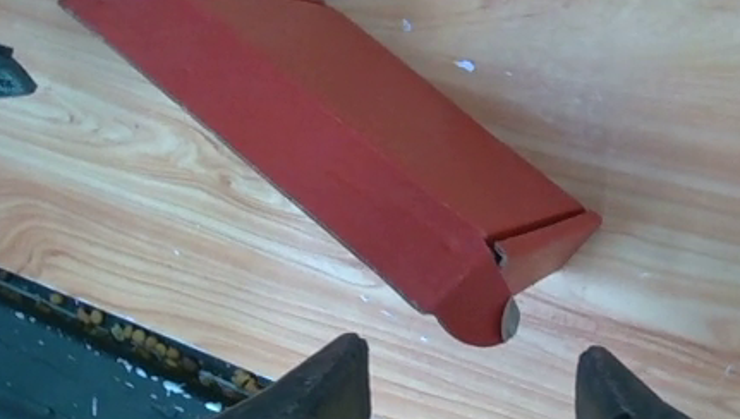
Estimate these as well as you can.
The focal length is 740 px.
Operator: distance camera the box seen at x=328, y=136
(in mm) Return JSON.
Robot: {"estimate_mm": 176}
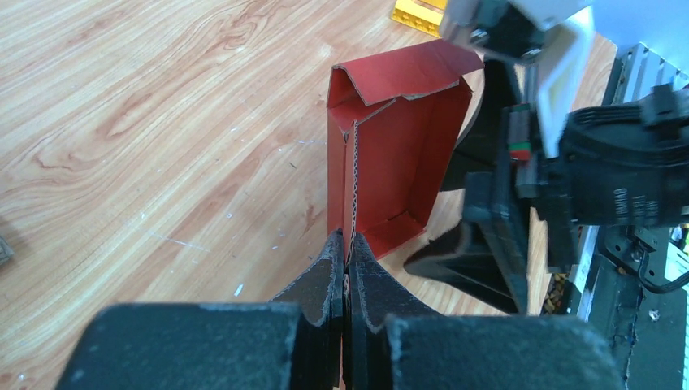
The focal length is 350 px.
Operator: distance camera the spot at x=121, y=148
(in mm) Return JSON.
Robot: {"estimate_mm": 253}
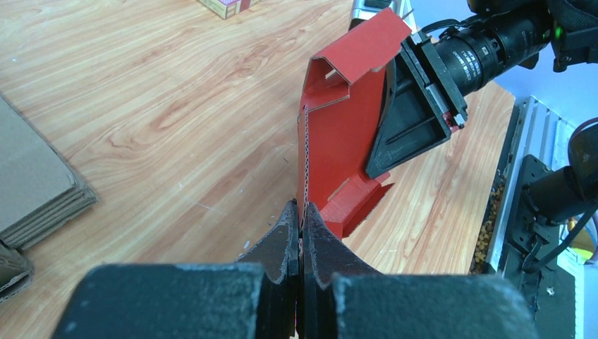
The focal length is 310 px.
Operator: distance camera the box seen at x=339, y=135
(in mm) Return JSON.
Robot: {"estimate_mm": 215}
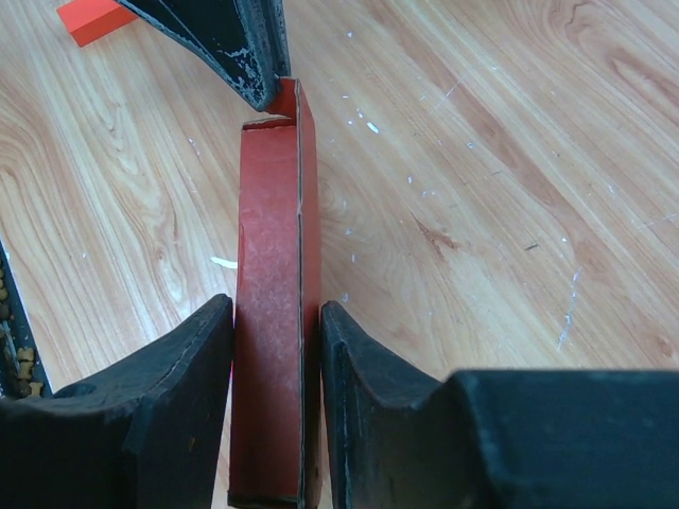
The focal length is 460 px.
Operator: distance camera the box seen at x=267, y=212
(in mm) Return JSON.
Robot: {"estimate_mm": 149}
